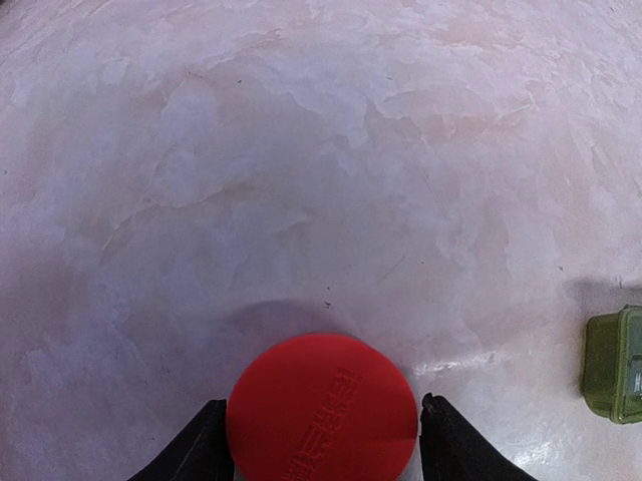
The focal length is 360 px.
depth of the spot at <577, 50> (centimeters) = 14.8
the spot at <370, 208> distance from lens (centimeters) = 11.7
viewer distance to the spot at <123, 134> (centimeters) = 12.2
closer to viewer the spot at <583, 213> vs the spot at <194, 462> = spot at <194, 462>
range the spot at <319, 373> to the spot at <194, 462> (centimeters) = 3.8
